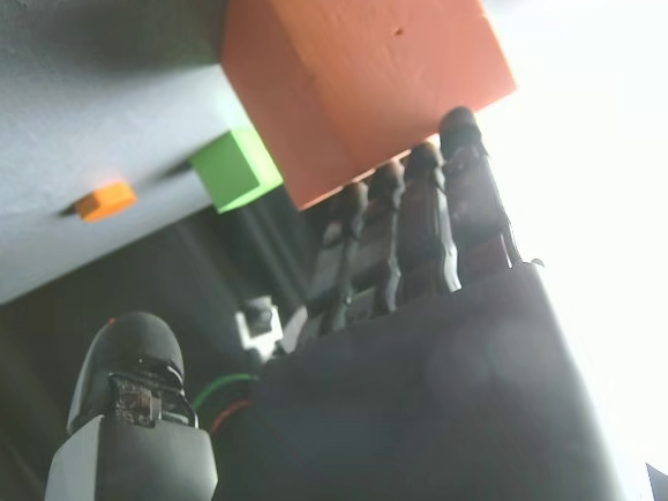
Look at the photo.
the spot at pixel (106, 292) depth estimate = 757 mm
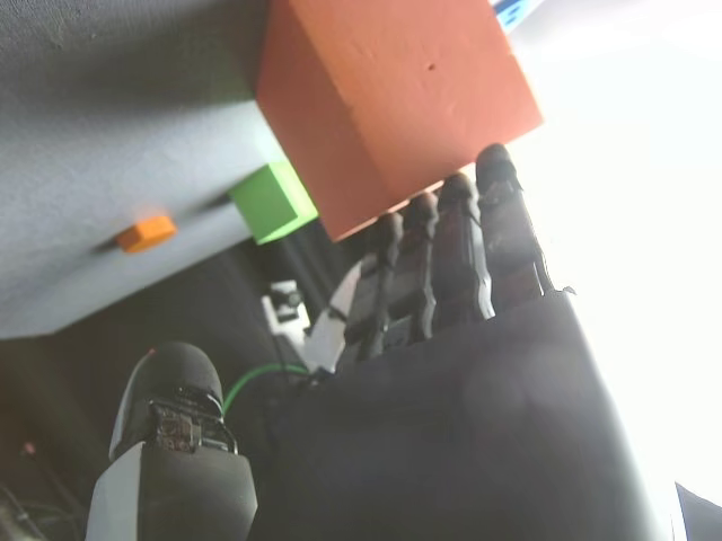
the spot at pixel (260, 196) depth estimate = 403 mm
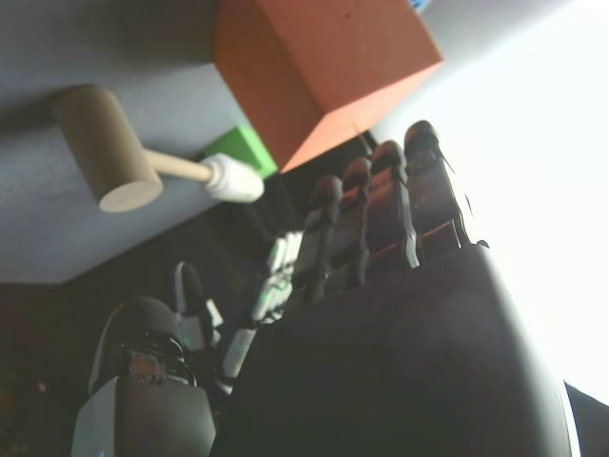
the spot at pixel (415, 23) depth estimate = 210 mm
